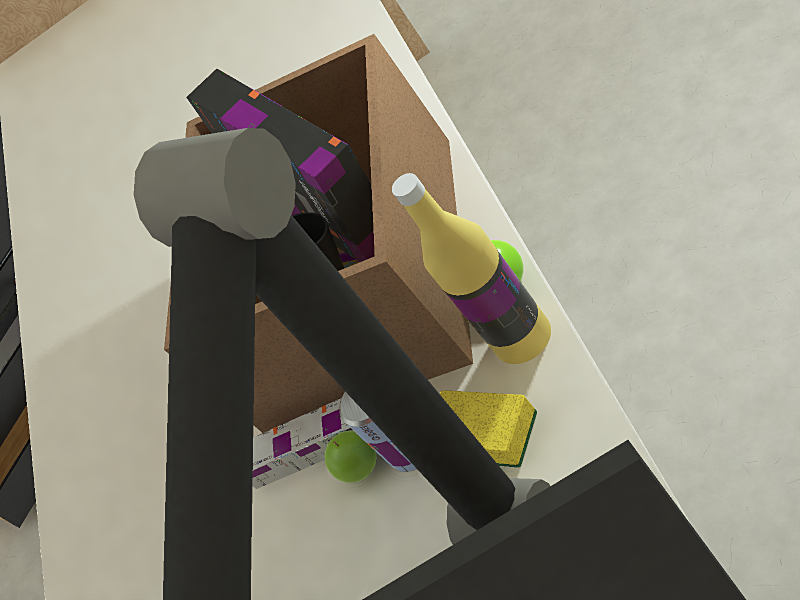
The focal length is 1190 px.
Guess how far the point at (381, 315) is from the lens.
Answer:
1.37 m
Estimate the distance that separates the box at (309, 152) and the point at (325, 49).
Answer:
0.66 m
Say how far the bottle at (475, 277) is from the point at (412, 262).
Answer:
0.11 m
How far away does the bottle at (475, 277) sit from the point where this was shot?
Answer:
1.29 m
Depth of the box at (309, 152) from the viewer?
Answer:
1.38 m
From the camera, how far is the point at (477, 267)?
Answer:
1.29 m
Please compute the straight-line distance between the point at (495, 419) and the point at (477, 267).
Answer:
0.18 m
